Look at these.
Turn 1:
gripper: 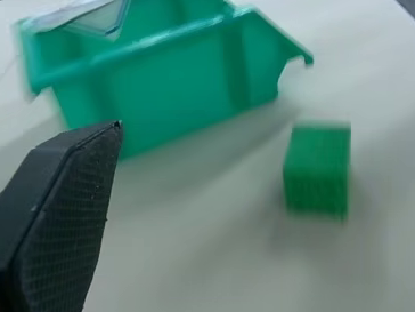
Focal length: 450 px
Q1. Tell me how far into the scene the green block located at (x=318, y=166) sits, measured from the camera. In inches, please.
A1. 8.7 inches

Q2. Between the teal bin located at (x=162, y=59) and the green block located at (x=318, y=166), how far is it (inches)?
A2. 4.4 inches

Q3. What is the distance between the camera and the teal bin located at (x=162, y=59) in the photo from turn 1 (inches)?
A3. 10.5 inches

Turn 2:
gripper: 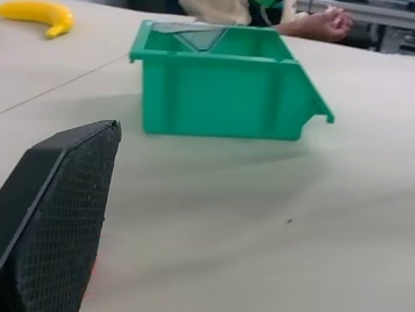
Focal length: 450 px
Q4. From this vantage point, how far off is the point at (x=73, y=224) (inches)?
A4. 3.0 inches

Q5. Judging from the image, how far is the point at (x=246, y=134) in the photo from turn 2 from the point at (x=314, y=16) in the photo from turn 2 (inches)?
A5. 28.8 inches

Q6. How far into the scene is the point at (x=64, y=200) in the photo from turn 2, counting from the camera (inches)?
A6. 2.9 inches

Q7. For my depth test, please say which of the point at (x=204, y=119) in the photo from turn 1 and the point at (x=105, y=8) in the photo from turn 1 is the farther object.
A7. The point at (x=105, y=8) in the photo from turn 1

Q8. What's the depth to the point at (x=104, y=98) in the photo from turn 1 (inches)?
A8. 10.8 inches

